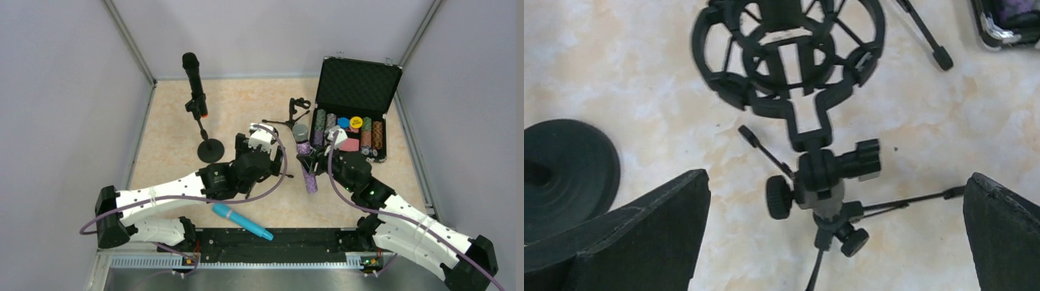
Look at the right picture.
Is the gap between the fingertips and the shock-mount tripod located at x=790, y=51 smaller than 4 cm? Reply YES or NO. NO
